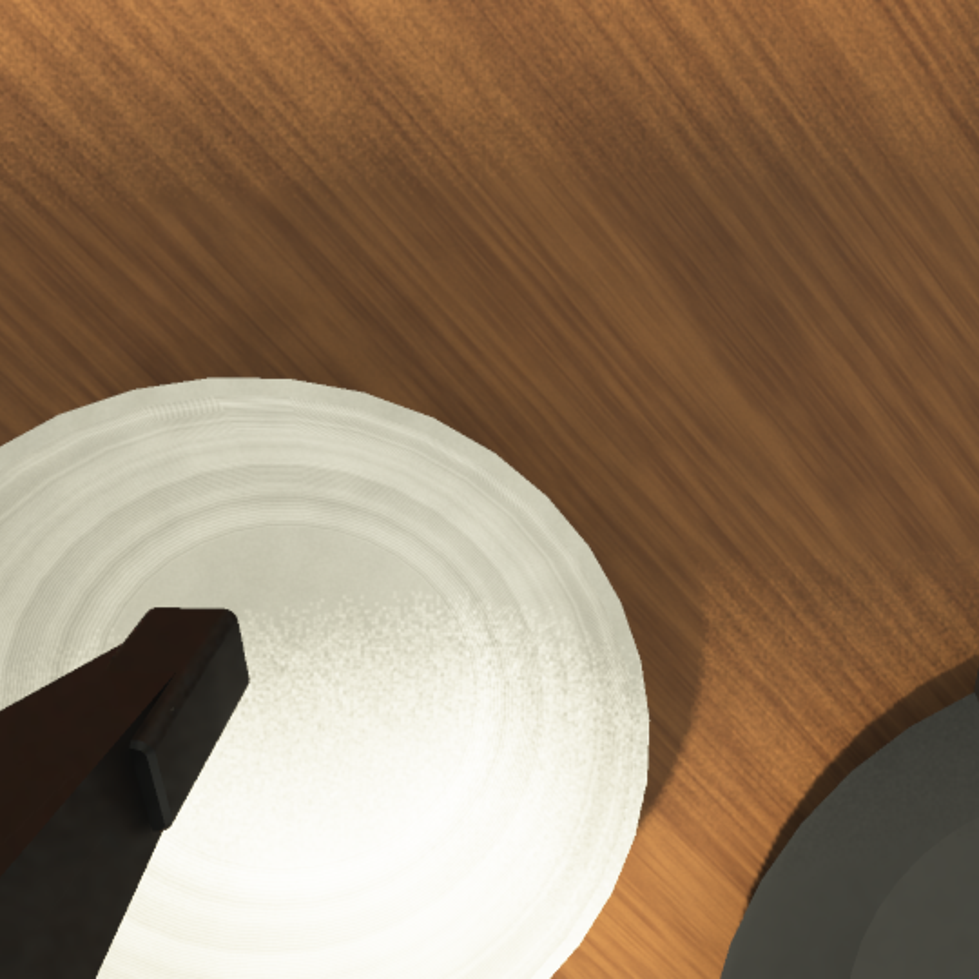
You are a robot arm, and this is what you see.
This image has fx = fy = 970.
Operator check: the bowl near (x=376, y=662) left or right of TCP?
Left.
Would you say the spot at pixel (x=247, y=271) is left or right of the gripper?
Left.
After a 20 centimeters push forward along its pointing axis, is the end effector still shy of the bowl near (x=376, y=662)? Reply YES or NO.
NO.
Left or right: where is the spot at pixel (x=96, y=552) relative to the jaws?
Left.
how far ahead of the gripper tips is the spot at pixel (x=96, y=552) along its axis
Approx. 7.5 centimeters.
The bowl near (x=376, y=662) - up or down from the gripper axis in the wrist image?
Down.
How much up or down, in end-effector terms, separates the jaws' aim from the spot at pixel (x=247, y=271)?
Up 1.5 centimeters.
